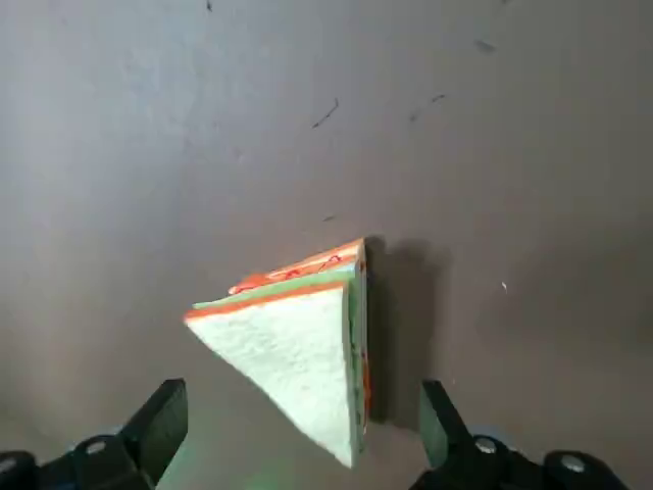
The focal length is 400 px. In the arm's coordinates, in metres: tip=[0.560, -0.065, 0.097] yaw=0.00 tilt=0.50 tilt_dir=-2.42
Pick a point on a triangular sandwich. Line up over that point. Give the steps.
Triangular sandwich: pixel (306, 347)
Going straight down, the gripper lands at: (357, 302)
Gap right in the image ≈ -0.026 m
Gap up in the image ≈ -0.029 m
Image right, in the arm's axes = (cos(yaw), sin(yaw)) = (cos(0.00), sin(0.00)) = (1.000, 0.000)
Image up, in the arm's axes = (-sin(yaw), cos(yaw)) = (0.000, 1.000)
Move = gap right × image right + gap up × image up = -0.026 × (1.000, 0.000) + (-0.029) × (0.000, 1.000) = (-0.026, -0.029) m
Goal = tip + move = (0.560, -0.065) + (-0.026, -0.029) = (0.534, -0.094) m
Length of the move = √((-0.026)² + (-0.029)²) = 0.039 m
Lined up already (within 0.02 m)? 0.039 ≥ 0.02, so no
